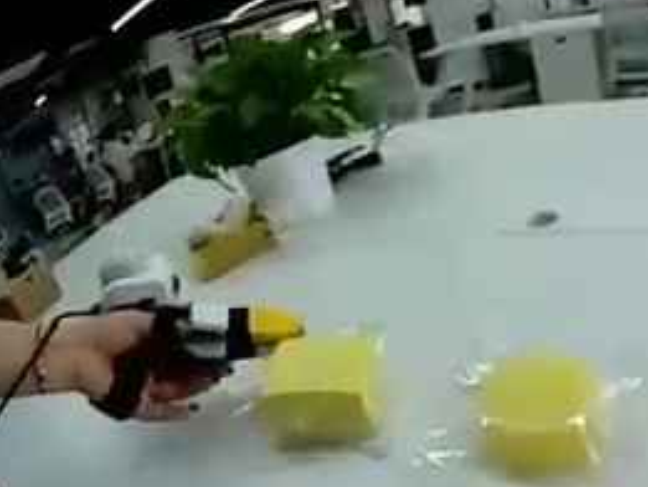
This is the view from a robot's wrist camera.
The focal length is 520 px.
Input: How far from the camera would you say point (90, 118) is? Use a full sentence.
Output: The distance from the camera to point (90, 118) is 5.84 meters.
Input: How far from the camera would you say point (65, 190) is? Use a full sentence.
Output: The distance from the camera to point (65, 190) is 5.78 meters.
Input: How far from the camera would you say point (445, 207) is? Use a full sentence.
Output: The distance from the camera to point (445, 207) is 0.72 meters.
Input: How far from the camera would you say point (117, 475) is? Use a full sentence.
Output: The distance from the camera to point (117, 475) is 0.46 meters.
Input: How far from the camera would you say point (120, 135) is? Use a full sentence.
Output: The distance from the camera to point (120, 135) is 6.03 meters.
